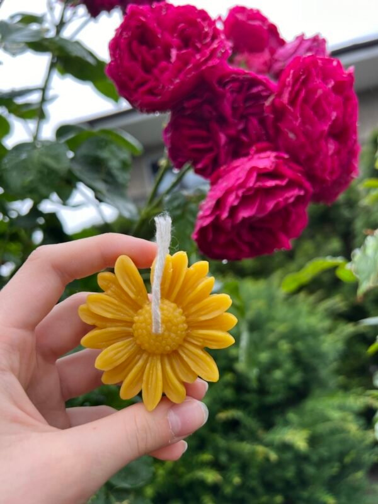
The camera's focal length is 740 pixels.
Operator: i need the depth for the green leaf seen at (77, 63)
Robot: 41.7 cm.
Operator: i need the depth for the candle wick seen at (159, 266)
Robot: 27.7 cm.
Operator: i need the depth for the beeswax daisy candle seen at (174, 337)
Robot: 29.0 cm.
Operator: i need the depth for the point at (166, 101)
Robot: 32.7 cm.
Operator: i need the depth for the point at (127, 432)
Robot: 28.5 cm.
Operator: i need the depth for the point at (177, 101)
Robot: 33.4 cm.
